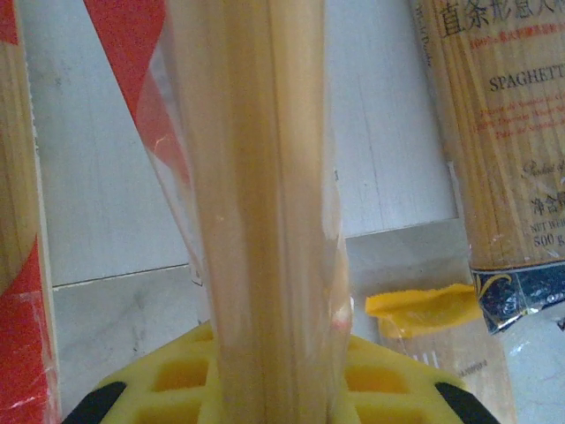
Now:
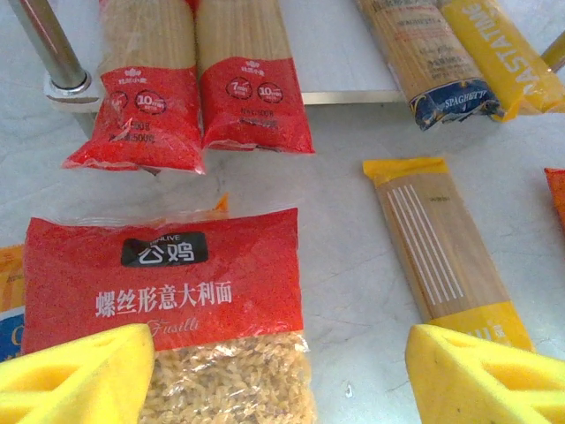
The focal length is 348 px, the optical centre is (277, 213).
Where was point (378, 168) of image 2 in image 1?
[389, 310]
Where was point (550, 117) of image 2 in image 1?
out of view
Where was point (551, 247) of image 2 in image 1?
out of view
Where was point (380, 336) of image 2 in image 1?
out of view
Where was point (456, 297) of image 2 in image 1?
out of view
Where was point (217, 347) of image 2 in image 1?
out of view
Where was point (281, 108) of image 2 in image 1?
hidden
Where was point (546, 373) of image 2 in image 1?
on the gripper
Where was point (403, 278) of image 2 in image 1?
out of view
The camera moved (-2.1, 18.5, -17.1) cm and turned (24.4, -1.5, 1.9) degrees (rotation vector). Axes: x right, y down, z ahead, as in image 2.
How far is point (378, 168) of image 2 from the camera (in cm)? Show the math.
Match in image 1: (389, 310)
Lens distortion: small
With the camera's turn undone = (389, 310) rotated by (-24.4, 1.5, -1.9) degrees = (436, 501)
Parallax in y = 501 - 168 = 333 px
Pixels from centre = 501 - 213 = 288 px
Depth = (focal length * move down - pixels from centre * move ahead) / parallax = (348 * 18.5 - 288 * (-17.1)) / 333 = (6438 - (-4924.8)) / 333 = 11362.8 / 333 = 34.1 cm
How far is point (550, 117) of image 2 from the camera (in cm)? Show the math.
Match in image 1: out of view, so can't triangulate
Estimated depth ~ 43.6 cm
